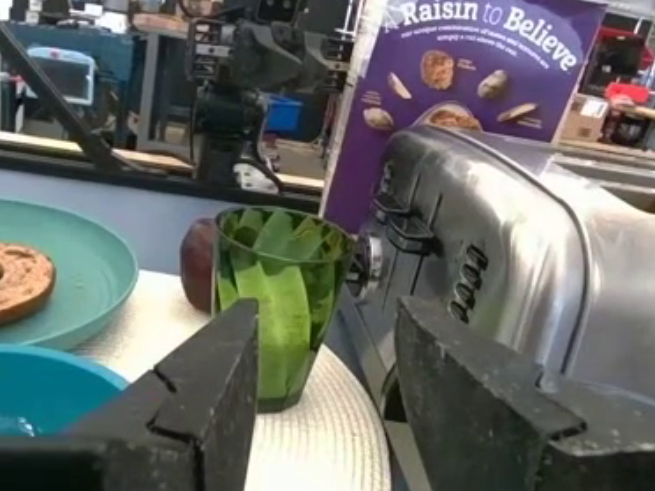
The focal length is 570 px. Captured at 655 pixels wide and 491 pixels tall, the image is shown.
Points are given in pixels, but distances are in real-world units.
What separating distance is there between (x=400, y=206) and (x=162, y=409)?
1.070 feet

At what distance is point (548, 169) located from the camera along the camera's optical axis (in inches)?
12.15

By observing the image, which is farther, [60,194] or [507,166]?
[60,194]

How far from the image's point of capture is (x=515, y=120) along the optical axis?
54.3 centimetres

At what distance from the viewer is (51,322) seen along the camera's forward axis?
1.228 feet

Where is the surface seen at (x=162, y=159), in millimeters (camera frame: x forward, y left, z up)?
(802, 239, 125)

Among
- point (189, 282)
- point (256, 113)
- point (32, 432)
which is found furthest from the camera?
point (256, 113)

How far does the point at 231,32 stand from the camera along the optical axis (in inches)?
21.00

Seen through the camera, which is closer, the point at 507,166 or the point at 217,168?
the point at 507,166

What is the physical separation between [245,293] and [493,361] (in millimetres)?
252

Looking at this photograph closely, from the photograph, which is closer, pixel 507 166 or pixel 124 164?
pixel 507 166

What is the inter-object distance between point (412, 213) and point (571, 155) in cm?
11.6

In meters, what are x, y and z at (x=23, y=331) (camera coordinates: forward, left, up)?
(0.358, 0.200, -0.057)

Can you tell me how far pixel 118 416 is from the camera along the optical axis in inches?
2.38

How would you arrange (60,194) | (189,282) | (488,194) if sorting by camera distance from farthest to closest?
1. (60,194)
2. (189,282)
3. (488,194)

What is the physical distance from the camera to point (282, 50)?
1.677 ft

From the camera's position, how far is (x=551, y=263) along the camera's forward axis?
0.804ft

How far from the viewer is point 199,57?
0.53 meters

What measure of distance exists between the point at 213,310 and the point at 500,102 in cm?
34.2

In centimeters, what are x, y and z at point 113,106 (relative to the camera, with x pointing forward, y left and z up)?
(279.3, 109.7, 71.3)

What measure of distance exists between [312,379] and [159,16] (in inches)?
108.95

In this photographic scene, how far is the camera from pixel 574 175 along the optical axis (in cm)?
31.4

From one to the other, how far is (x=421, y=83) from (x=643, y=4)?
5.10 metres
